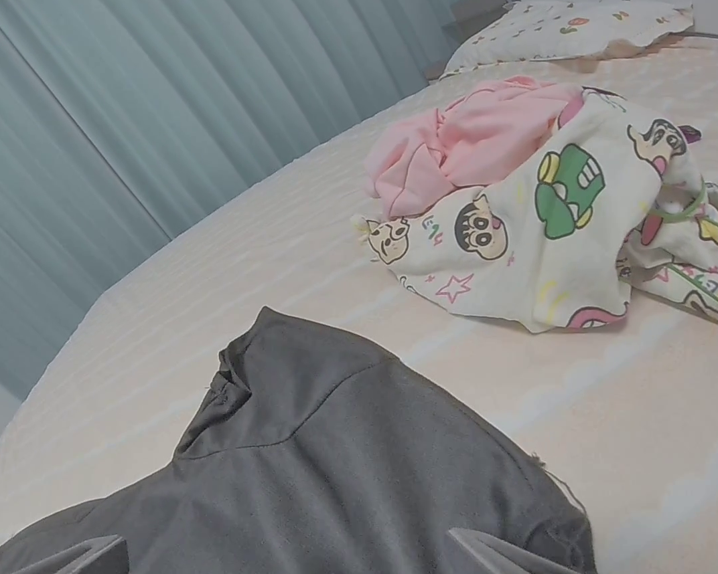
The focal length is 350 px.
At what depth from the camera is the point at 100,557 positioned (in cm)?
5.0

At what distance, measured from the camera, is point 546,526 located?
111 mm

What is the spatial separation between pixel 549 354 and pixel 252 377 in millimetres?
214

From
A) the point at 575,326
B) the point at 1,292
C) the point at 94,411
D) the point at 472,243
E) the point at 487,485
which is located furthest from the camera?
the point at 1,292

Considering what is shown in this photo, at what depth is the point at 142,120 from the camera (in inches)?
48.88

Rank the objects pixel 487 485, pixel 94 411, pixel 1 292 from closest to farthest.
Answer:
pixel 487 485 < pixel 94 411 < pixel 1 292

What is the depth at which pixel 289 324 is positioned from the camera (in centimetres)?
30.1

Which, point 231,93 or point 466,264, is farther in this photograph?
point 231,93

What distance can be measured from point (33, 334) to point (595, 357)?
2.35m

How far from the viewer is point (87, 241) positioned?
135.5cm

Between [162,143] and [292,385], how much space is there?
1481 millimetres

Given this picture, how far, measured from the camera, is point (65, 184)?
1.23m

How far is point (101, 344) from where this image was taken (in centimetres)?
61.4

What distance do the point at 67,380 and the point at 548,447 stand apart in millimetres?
820

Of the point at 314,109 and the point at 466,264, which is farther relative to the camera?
the point at 314,109

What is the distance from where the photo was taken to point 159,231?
1.44 m

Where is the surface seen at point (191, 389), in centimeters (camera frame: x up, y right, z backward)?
(-9.8, -16.6, -30.7)

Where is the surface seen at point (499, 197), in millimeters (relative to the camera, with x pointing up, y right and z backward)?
(55, 85, -212)

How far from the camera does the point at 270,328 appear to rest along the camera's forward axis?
0.32 m

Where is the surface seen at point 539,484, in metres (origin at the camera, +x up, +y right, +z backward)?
(-0.077, 0.081, -0.128)

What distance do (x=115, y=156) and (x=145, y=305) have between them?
103.6 centimetres

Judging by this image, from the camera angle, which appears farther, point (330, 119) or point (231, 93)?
point (330, 119)
